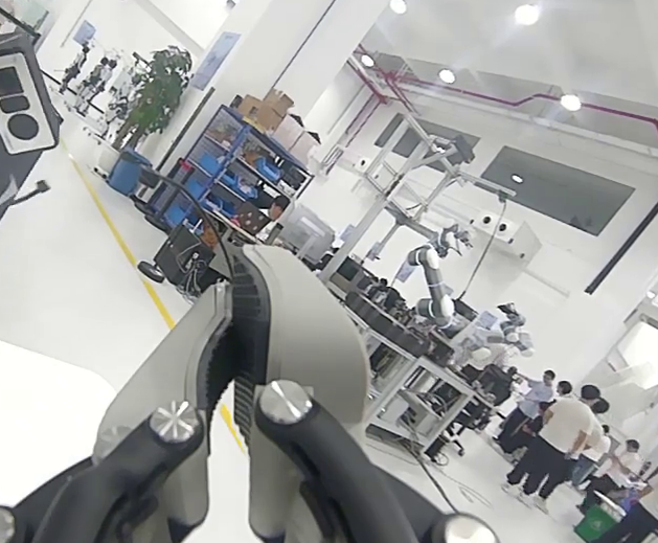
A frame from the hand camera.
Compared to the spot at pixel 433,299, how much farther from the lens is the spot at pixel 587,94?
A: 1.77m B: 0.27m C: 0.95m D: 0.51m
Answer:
A
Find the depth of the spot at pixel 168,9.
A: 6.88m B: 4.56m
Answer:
A
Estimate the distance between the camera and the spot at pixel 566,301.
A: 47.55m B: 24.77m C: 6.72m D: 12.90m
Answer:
C
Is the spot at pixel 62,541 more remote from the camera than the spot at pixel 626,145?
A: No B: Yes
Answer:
A
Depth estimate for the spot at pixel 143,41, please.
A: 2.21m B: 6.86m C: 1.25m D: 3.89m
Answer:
B
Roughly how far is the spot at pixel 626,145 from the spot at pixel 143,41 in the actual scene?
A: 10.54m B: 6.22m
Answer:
B
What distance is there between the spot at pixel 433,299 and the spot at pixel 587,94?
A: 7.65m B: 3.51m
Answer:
B
